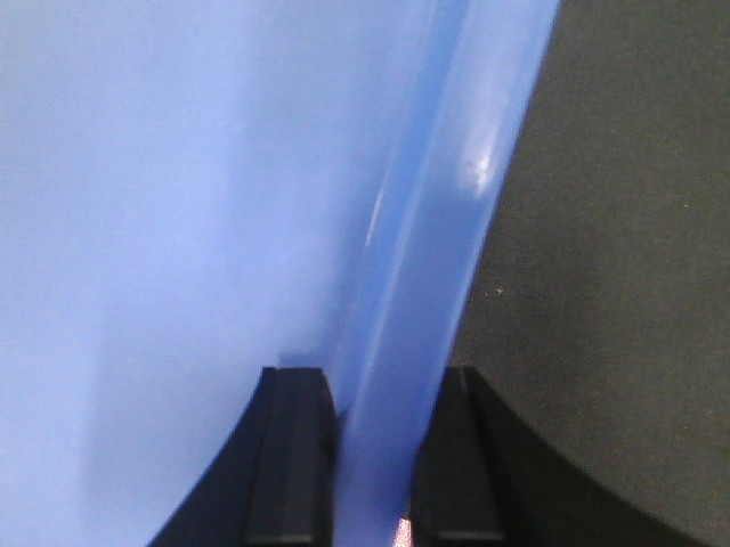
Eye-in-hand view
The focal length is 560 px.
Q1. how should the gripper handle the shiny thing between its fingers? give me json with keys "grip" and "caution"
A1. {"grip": "pinch the rim with one finger on each side", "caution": "the surface looks smooth, so hold it firmly and move slowly to avoid slipping"}

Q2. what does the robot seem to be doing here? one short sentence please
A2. it seems to be gripping or lining up on the edge of a glossy blue object.

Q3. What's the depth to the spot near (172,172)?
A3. roughly 13.1 cm

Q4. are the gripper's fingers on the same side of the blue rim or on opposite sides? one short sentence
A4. the fingers are on opposite sides of the blue rim.

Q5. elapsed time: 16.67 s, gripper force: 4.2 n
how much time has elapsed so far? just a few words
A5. 16.67 s elapsed

